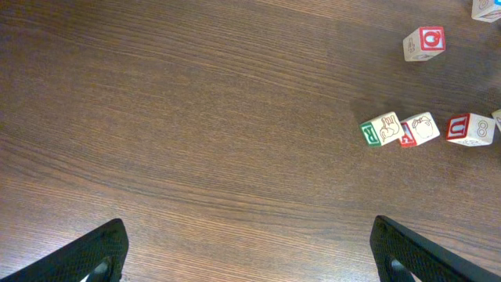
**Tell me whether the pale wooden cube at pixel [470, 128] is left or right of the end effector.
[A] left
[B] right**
[B]

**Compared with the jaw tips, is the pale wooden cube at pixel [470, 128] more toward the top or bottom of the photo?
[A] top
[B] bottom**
[A]

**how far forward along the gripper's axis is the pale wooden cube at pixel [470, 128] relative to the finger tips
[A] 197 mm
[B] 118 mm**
[A]

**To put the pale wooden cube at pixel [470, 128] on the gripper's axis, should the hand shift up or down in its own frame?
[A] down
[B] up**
[A]

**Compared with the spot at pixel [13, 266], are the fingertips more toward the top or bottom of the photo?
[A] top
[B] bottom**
[A]

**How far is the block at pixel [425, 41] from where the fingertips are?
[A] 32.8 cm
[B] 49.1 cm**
[A]

